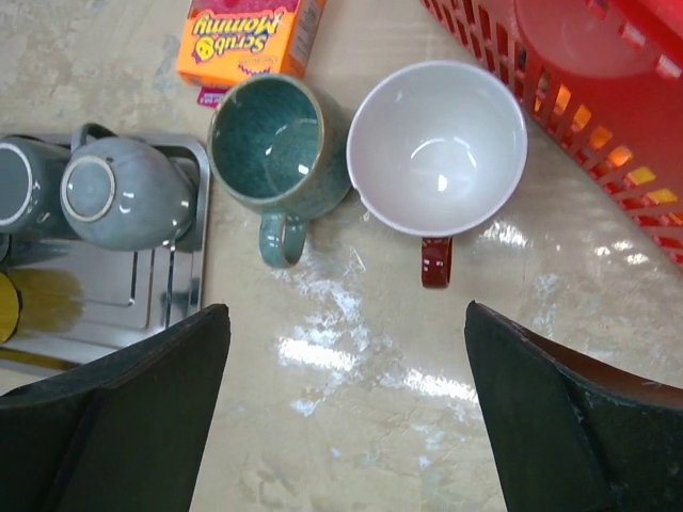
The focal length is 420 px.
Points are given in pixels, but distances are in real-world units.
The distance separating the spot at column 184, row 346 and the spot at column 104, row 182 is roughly 28 cm.
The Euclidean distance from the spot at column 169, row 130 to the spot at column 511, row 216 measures 33 cm.
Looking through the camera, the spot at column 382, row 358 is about 35 cm away.
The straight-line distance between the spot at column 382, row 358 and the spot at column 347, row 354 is 3 cm.
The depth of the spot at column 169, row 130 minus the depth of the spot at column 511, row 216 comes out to 9 cm.
